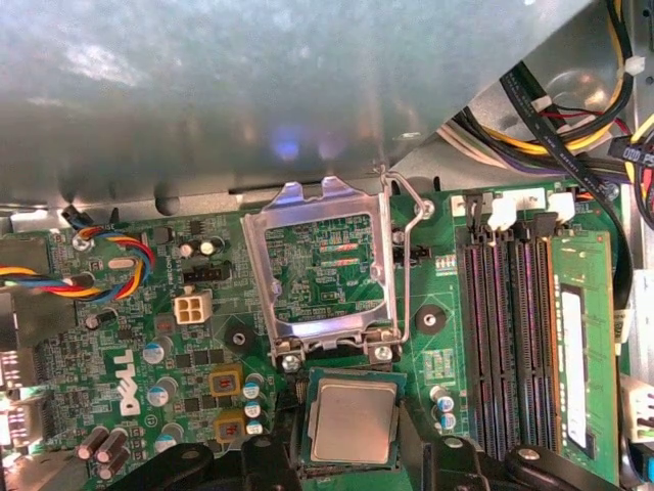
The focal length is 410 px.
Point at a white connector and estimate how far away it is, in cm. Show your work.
Location: (192, 308)
Opposite edges: (173, 309), (211, 306)
Size in pixels = √((211 - 173)² + (309 - 306)²) = 38 px
Actual size ≈ 1.4 cm
Depth = focal length × actual size / size in pixels = 410 × 1.4 / 38 = 15.1 cm
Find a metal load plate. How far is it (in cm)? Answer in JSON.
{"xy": [327, 261], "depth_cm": 15.9}
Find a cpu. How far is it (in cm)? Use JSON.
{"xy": [353, 423], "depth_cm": 15.1}
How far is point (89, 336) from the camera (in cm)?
15.9
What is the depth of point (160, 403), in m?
0.152
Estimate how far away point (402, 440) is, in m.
0.143
